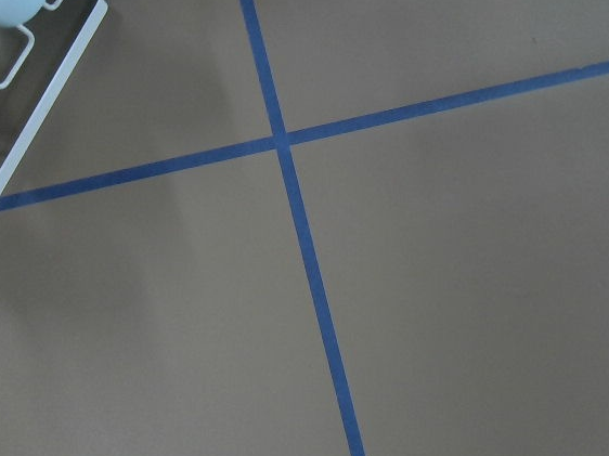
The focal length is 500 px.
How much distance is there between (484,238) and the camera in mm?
368

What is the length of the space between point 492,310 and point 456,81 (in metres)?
0.172

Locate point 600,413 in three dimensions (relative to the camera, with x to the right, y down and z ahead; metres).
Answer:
(0.219, 0.137, 0.362)

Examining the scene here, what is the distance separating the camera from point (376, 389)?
0.360 m

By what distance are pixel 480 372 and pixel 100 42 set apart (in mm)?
364

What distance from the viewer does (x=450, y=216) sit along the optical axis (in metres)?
0.368

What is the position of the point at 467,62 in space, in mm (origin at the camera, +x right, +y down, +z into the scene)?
(122, -125, 375)

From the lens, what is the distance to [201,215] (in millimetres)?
364

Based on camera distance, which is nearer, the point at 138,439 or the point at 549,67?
the point at 138,439

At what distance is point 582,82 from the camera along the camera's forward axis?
1.235 ft

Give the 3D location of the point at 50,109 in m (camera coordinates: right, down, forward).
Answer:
(-0.180, -0.084, 0.365)

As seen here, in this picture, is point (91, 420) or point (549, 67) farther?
point (549, 67)

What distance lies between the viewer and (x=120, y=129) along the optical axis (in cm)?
36.6

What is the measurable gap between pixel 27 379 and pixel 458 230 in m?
0.323

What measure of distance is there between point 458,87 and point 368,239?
13.3 centimetres

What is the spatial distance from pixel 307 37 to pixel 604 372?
0.331m

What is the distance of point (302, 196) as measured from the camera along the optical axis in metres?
0.367

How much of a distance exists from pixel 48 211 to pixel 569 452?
1.356ft

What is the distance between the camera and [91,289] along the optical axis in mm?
359

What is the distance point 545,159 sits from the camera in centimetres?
37.2
